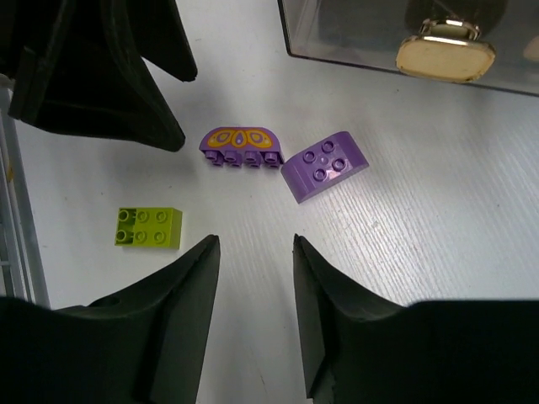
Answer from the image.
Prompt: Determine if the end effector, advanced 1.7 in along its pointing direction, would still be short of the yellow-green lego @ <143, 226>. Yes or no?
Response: Yes.

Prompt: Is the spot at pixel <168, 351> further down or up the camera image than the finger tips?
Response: Down.

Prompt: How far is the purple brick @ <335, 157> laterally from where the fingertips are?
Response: Right: 2.2 in.

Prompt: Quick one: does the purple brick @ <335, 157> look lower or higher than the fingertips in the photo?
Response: Higher.

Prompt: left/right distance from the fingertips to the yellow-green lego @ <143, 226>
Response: Left: 3.7 in.

